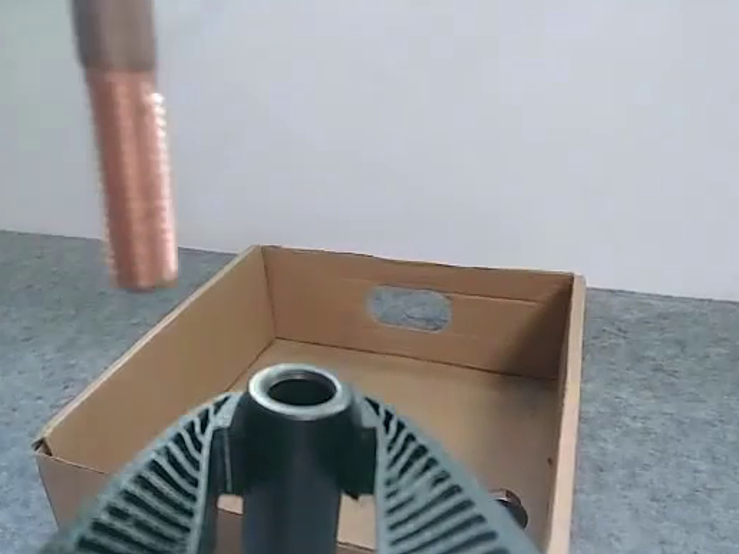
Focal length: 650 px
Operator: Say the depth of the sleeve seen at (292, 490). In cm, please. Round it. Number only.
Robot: 11
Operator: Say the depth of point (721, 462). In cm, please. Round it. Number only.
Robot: 30
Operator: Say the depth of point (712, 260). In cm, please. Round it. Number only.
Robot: 43
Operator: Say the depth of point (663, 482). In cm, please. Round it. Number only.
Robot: 29
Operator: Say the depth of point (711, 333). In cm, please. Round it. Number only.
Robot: 40
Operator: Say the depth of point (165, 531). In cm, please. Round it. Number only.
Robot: 9
